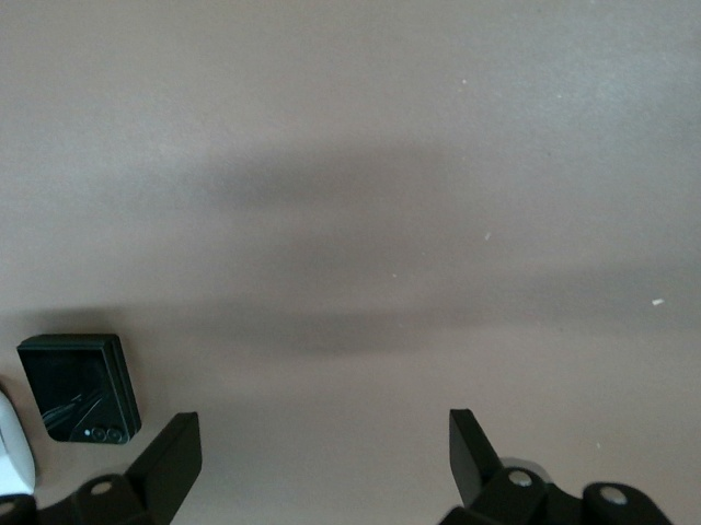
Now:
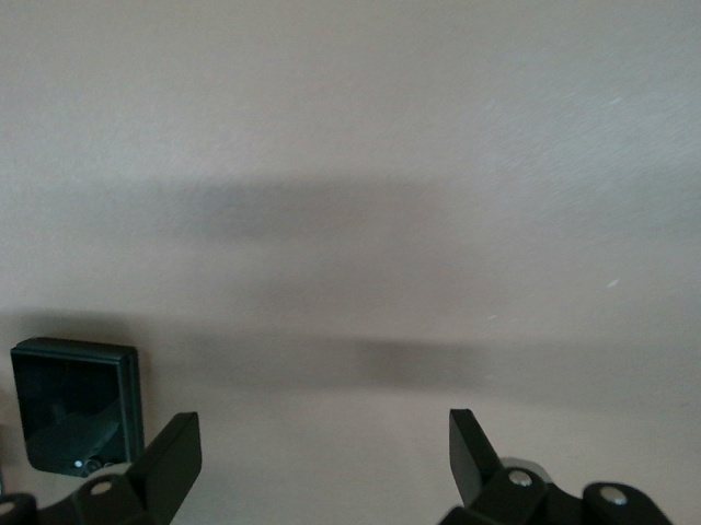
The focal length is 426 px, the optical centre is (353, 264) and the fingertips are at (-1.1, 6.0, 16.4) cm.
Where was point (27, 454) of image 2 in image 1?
[47, 430]
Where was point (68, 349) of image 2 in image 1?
[62, 341]
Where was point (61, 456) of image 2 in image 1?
[73, 428]
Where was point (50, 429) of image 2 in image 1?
[60, 408]
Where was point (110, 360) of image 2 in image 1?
[96, 346]
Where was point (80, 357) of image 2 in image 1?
[72, 347]
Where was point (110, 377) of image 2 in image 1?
[99, 361]
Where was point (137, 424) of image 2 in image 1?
[129, 397]
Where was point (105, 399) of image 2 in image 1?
[99, 380]
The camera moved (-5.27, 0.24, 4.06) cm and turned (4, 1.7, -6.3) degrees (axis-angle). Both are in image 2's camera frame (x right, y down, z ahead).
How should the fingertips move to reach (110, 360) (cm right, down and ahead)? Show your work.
In image 1: (96, 346)
Lens distortion: small
With the camera's turn undone = (96, 346) rotated by (-4, -1.7, 6.3) degrees = (65, 349)
Shift in x = 65 - 110 = -45 px
Pixels from centre = 65 - 353 = -288 px
Depth = (focal length * move right - pixels from centre * move ahead) / shift = (426 * (-5.27) - (-288) * 4.06) / (-45) = (-2245.02 - (-1169.28)) / (-45) = -1075.74 / (-45) = 23.9 cm
Right of the camera ≈ -13.8 cm
Down from the camera ≈ 5.5 cm
Offset = (right, down, depth) - fingertips = (-13.8, 5.5, 23.9) - (-1.1, 6.0, 16.4) = (-12.7, -0.5, 7.5) cm
Between the fingers? no
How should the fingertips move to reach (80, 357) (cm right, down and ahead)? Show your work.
In image 1: (72, 347)
Lens distortion: small
With the camera's turn undone = (72, 347) rotated by (-4, -1.7, 6.3) degrees = (40, 347)
Shift in x = 40 - 80 = -40 px
Pixels from centre = 40 - 353 = -313 px
Depth = (focal length * move right - pixels from centre * move ahead) / shift = (426 * (-5.27) - (-313) * 4.06) / (-40) = (-2245.02 - (-1270.78)) / (-40) = -974.24 / (-40) = 24.4 cm
Right of the camera ≈ -15.8 cm
Down from the camera ≈ 5.4 cm
Offset = (right, down, depth) - fingertips = (-15.8, 5.4, 24.4) - (-1.1, 6.0, 16.4) = (-14.7, -0.6, 8.0) cm
Between the fingers? no
